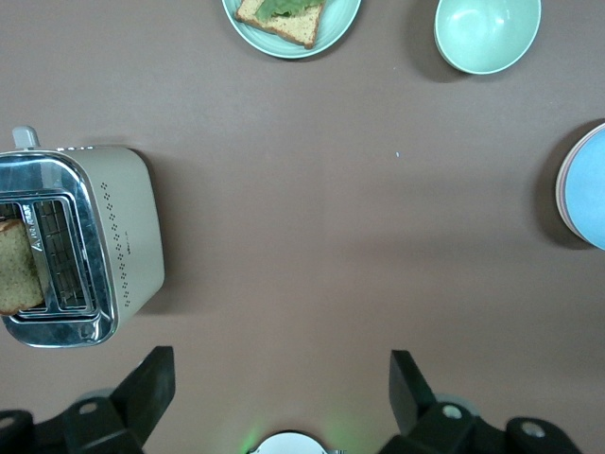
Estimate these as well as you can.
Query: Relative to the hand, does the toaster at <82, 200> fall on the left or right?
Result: left
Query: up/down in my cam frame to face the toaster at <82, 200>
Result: up
